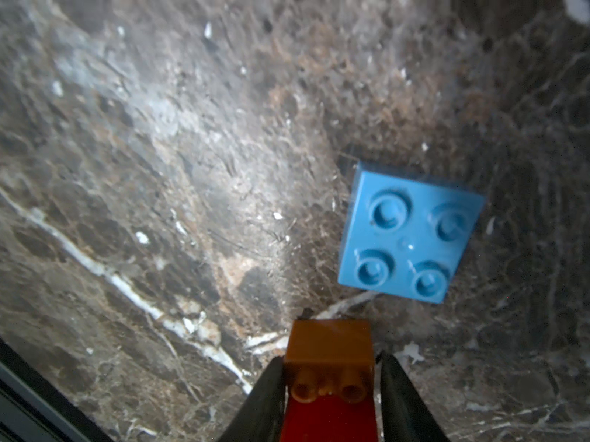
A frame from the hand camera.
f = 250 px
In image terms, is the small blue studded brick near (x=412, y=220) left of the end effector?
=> No
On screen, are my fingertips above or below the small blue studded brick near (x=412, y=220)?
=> Below
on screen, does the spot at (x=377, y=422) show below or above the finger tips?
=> Below
